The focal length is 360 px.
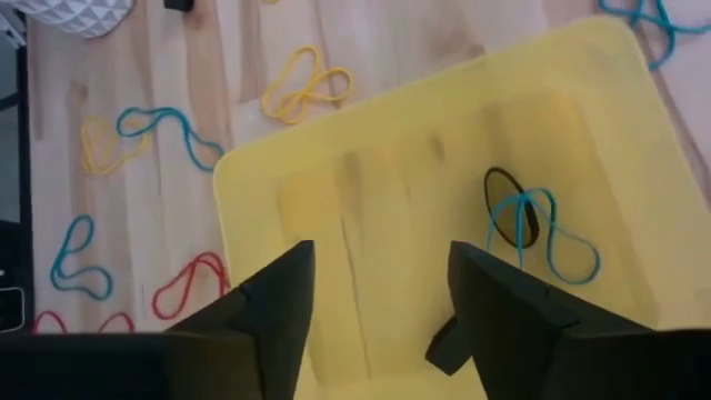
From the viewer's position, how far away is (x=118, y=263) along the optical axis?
35.2 centimetres

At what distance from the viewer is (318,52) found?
305 millimetres

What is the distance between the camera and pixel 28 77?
430 millimetres

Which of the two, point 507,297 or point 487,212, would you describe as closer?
point 507,297

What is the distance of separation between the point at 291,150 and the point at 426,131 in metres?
0.10

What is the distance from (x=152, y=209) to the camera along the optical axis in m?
0.34

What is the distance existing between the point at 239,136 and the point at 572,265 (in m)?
0.28

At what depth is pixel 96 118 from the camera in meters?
0.38

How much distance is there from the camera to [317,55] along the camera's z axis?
1.002 ft

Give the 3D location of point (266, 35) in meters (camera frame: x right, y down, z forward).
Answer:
(-0.079, -0.149, 0.325)

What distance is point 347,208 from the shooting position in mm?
282

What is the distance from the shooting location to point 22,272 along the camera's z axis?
382mm

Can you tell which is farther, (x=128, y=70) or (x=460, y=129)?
(x=128, y=70)

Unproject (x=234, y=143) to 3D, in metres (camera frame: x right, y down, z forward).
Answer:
(-0.106, -0.050, 0.323)

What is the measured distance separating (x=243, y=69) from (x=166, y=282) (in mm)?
208

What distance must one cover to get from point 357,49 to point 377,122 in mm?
67

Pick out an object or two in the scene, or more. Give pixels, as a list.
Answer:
- black rubber band (508, 217)
